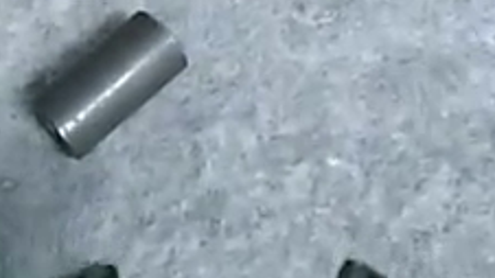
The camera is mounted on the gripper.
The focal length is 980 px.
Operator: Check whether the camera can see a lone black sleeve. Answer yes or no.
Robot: Yes.
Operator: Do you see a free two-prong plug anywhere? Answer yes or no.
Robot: No.
